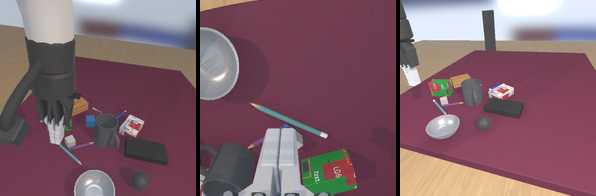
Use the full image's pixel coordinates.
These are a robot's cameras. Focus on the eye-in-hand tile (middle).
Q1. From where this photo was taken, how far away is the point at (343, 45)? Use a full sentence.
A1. The distance from the camera to the point at (343, 45) comes out to 23.9 centimetres.

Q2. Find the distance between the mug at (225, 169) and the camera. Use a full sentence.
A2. The range from the camera to the mug at (225, 169) is 24.6 centimetres.

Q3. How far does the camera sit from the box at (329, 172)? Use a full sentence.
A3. The depth at the box at (329, 172) is 27.6 centimetres.

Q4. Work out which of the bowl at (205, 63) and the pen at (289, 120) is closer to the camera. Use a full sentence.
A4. Of the bowl at (205, 63) and the pen at (289, 120), the camera is closer to the bowl.

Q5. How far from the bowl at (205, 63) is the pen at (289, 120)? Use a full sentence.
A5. In the real scene, the pen at (289, 120) and the bowl at (205, 63) are separated by 14.5 centimetres, point to point.

